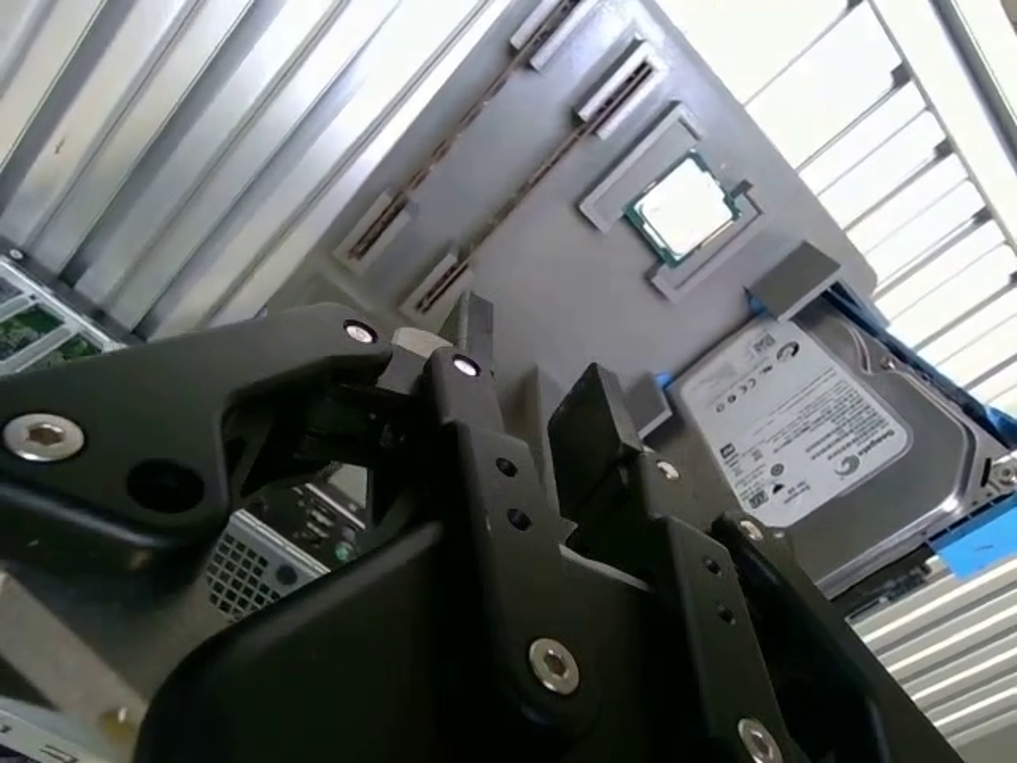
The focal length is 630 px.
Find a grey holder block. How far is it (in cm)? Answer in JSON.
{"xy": [806, 271], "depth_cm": 26.7}
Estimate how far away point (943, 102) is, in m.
0.263
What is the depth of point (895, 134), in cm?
26.9
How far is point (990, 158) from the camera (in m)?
0.274
